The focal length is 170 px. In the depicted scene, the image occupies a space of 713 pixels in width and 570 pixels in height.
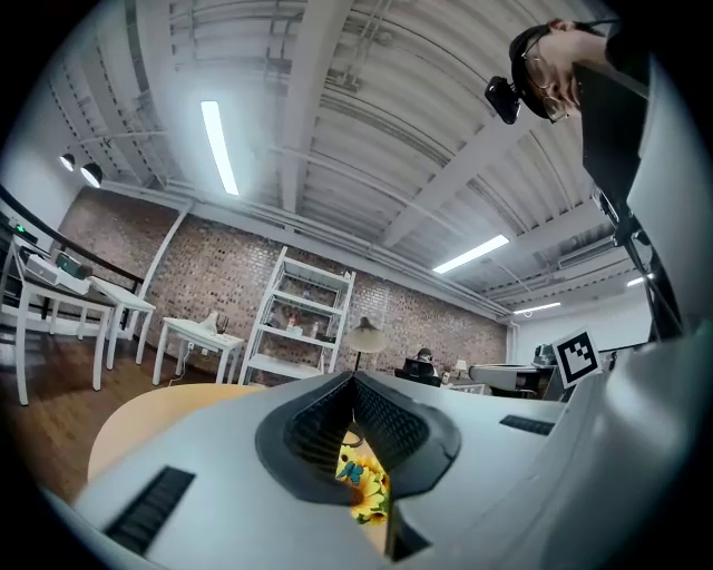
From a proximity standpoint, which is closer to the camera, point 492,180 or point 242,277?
point 492,180

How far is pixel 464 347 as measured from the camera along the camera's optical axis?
10.914 feet

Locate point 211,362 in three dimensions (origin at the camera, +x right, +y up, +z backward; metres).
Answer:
(-1.994, -1.084, -1.826)

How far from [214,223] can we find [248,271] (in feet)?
3.722

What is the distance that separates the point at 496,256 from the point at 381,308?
2.149 metres

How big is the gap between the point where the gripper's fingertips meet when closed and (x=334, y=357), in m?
1.938

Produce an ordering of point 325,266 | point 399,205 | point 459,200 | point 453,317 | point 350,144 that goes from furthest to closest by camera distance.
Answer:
point 453,317
point 325,266
point 399,205
point 459,200
point 350,144

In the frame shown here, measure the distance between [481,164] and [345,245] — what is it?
205.8 cm

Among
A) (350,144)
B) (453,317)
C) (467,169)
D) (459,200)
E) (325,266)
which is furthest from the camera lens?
(453,317)

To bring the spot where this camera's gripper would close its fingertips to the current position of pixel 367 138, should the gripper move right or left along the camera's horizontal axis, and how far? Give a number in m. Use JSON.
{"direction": "right", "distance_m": 0.128}

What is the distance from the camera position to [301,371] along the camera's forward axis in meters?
1.866

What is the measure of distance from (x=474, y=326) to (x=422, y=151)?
397.4cm

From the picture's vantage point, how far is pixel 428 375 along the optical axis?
1.490 meters

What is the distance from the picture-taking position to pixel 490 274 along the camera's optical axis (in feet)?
9.873

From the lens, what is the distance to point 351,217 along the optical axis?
260.6 cm

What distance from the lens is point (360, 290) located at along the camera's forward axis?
9.443ft

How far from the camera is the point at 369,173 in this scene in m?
1.793

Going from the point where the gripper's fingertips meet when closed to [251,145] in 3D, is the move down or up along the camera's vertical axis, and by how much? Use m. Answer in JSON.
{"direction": "up", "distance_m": 1.341}

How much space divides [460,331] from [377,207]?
3221 millimetres

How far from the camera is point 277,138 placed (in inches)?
58.02

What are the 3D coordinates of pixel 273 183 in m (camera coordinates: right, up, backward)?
(-1.186, 1.513, -2.143)

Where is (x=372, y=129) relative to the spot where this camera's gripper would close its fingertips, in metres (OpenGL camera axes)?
(0.176, 1.570, -1.185)

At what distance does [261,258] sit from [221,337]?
138.8 cm

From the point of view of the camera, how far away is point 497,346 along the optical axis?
378.0 centimetres

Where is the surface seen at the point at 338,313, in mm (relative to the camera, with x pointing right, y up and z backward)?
(-190, -344, -2027)

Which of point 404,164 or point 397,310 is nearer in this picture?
point 404,164
